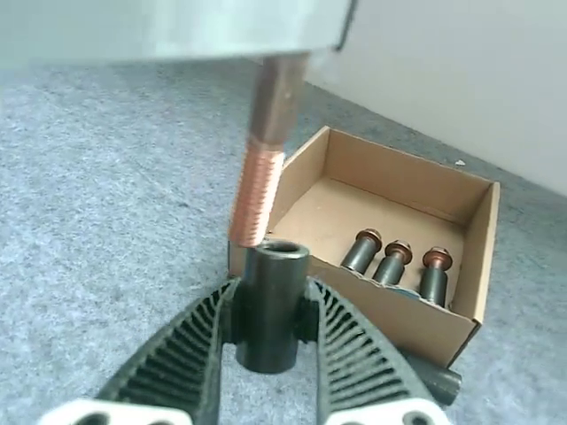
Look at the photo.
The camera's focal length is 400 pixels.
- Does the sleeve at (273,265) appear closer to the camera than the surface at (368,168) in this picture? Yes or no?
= yes
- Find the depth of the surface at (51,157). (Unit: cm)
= 36.1
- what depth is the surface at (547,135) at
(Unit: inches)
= 15.7
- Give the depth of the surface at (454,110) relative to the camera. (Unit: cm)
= 45.0
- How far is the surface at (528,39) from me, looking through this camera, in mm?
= 376
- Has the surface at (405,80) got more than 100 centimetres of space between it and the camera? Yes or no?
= no
